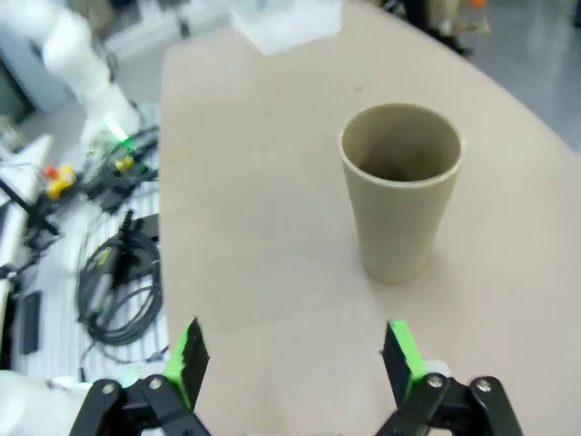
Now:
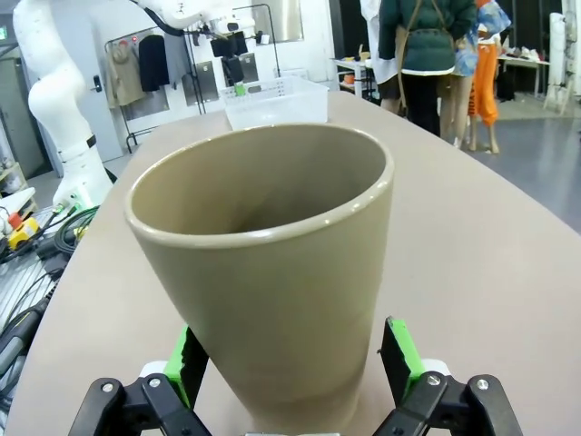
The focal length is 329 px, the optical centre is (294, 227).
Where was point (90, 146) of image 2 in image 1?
[111, 83]
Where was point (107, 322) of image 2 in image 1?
[229, 234]
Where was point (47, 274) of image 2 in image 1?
[105, 211]
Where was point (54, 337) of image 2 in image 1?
[184, 259]
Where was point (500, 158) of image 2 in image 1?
[490, 39]
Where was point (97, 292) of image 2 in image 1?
[205, 213]
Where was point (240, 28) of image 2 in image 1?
out of view
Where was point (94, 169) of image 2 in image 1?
[118, 102]
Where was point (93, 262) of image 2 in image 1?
[186, 188]
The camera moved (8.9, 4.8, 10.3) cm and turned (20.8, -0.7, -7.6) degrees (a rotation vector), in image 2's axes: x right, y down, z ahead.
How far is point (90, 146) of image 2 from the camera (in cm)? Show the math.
Same point in image 1: (111, 83)
Lens distortion: too large to triangulate
Estimated depth ≈ 70.8 cm
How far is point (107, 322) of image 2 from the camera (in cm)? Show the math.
Same point in image 1: (229, 234)
Lens distortion: too large to triangulate
Estimated depth ≈ 26.0 cm
